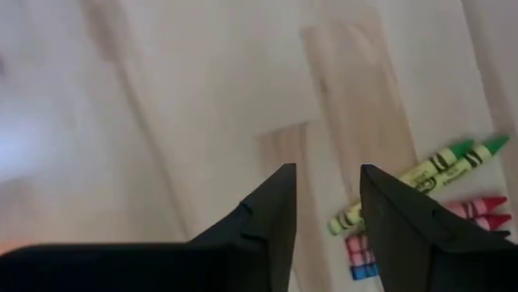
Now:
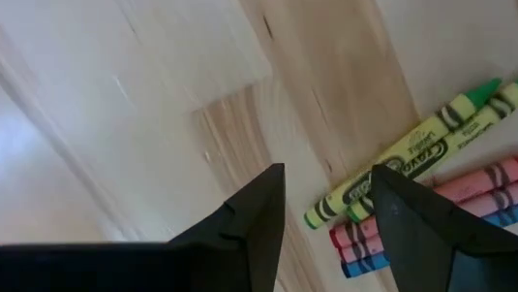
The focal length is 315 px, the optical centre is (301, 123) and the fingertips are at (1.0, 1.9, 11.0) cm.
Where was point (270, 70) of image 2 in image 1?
[320, 115]
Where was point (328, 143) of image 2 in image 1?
[353, 171]
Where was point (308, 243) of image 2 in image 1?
[326, 247]
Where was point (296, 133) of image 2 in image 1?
[331, 161]
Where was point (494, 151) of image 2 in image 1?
[468, 192]
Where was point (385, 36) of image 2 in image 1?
[400, 102]
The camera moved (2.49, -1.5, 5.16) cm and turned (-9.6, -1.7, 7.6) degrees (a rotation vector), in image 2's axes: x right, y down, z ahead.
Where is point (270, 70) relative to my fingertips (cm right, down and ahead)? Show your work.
In image 1: (320, 115)
Lens distortion: small
With the camera's turn undone = (320, 115) rotated by (9.6, 1.7, -7.6) degrees = (325, 58)
Parallax in x = 325 - 270 = 55 px
Pixels from centre = 325 - 301 = 24 px
Depth = (focal length · move right - pixels from centre · move ahead) / parallax = (315 · 2.49 - 24 · 5.16) / 55 = (784.35 - 123.84) / 55 = 660.51 / 55 = 12.0 cm
Right of the camera = (x - centre x) · depth / focal length = (270 - 301) · 12.0 / 315 = -1.2 cm
Down from the camera = (y - centre y) · depth / focal length = (70 - 123) · 12.0 / 315 = -2.0 cm
Offset = (right, down, depth) - fingertips = (-1.2, -2.0, 12.0) - (1.0, 1.9, 11.0) = (-2.2, -3.9, 1.0) cm
Between the fingers? no
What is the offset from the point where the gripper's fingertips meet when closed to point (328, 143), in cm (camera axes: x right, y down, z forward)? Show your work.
In image 1: (353, 171)
Lens distortion: small
With the camera's turn undone = (353, 171) rotated by (9.6, 1.7, -7.6) degrees = (364, 110)
Parallax in x = 364 - 328 = 36 px
Pixels from centre = 364 - 301 = 63 px
Depth = (focal length · move right - pixels from centre · move ahead) / parallax = (315 · 2.49 - 63 · 5.16) / 36 = (784.35 - 325.08) / 36 = 459.27 / 36 = 12.8 cm
Right of the camera = (x - centre x) · depth / focal length = (328 - 301) · 12.8 / 315 = 1.1 cm
Down from the camera = (y - centre y) · depth / focal length = (143 - 123) · 12.8 / 315 = 0.8 cm
Offset = (right, down, depth) - fingertips = (1.1, 0.8, 12.8) - (1.0, 1.9, 11.0) = (0.1, -1.1, 1.8) cm
Between the fingers? no
